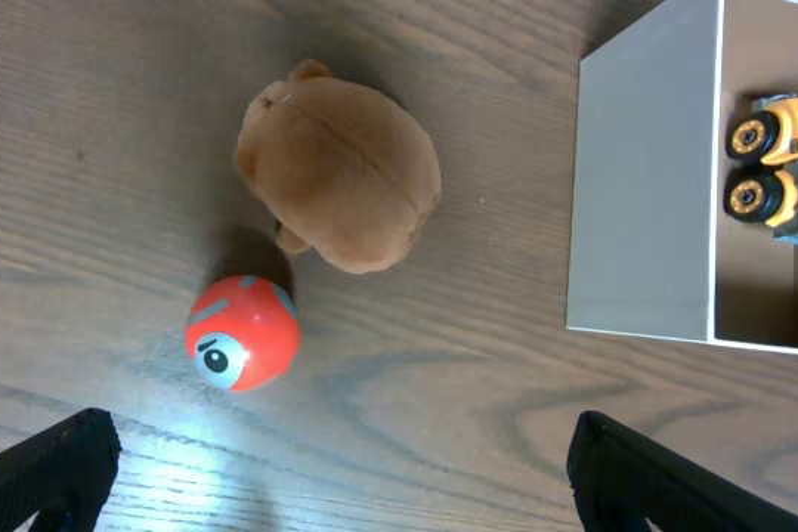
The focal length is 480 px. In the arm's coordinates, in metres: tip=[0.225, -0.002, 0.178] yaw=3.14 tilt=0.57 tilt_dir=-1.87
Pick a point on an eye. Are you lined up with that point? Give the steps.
Eye: at (222, 355)
Spot straight below the gripper: (279, 359)
Gap right in the picture ~ -0.027 m
Gap up in the picture ~ 0.002 m
Picture right, in the arm's axes = (cos(yaw), sin(yaw)) = (cos(3.14), sin(3.14)) = (-1.000, 0.002)
Picture up, in the arm's axes = (-sin(yaw), cos(yaw)) = (-0.002, -1.000)
Move = gap right * picture right + gap up * picture up = -0.027 * (-1.000, 0.002) + 0.002 * (-0.002, -1.000) = (0.027, -0.002) m
New position = tip + move = (0.225, -0.002) + (0.027, -0.002) = (0.252, -0.004) m
Distance to move = sqrt(0.027**2 + (-0.002)**2) = 0.027 m
Lined up (within 0.02 m)? 0.027 >= 0.02, so no
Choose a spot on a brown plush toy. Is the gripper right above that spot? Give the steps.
Brown plush toy: at (337, 160)
Spot straight below the gripper: (279, 359)
Gap right in the picture ~ 0.022 m
Gap up in the picture ~ 0.091 m
Picture right, in the arm's axes = (cos(yaw), sin(yaw)) = (cos(3.14), sin(3.14)) = (-1.000, 0.002)
Picture up, in the arm's axes = (-sin(yaw), cos(yaw)) = (-0.002, -1.000)
Move = gap right * picture right + gap up * picture up = 0.022 * (-1.000, 0.002) + 0.091 * (-0.002, -1.000) = (-0.022, -0.091) m
New position = tip + move = (0.225, -0.002) + (-0.022, -0.091) = (0.203, -0.093) m
Distance to move = sqrt((-0.022)**2 + (-0.091)**2) = 0.094 m
Lined up (within 0.02 m)? 0.094 >= 0.02, so no
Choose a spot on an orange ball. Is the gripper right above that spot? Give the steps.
Orange ball: at (241, 333)
Spot straight below the gripper: (279, 359)
Gap right in the picture ~ -0.018 m
Gap up in the picture ~ 0.013 m
Picture right, in the arm's axes = (cos(yaw), sin(yaw)) = (cos(3.14), sin(3.14)) = (-1.000, 0.002)
Picture up, in the arm's axes = (-sin(yaw), cos(yaw)) = (-0.002, -1.000)
Move = gap right * picture right + gap up * picture up = -0.018 * (-1.000, 0.002) + 0.013 * (-0.002, -1.000) = (0.018, -0.013) m
New position = tip + move = (0.225, -0.002) + (0.018, -0.013) = (0.243, -0.015) m
Distance to move = sqrt(0.018**2 + (-0.013)**2) = 0.022 m
Lined up (within 0.02 m)? 0.022 >= 0.02, so no
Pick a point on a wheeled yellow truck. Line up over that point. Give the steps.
Wheeled yellow truck: at (764, 141)
Spot straight below the gripper: (279, 359)
Gap right in the picture ~ 0.319 m
Gap up in the picture ~ 0.138 m
Picture right, in the arm's axes = (cos(yaw), sin(yaw)) = (cos(3.14), sin(3.14)) = (-1.000, 0.002)
Picture up, in the arm's axes = (-sin(yaw), cos(yaw)) = (-0.002, -1.000)
Move = gap right * picture right + gap up * picture up = 0.319 * (-1.000, 0.002) + 0.138 * (-0.002, -1.000) = (-0.319, -0.137) m
New position = tip + move = (0.225, -0.002) + (-0.319, -0.137) = (-0.094, -0.139) m
Distance to move = sqrt((-0.319)**2 + (-0.137)**2) = 0.347 m
Lined up already (within 0.02 m)? 0.347 >= 0.02, so no
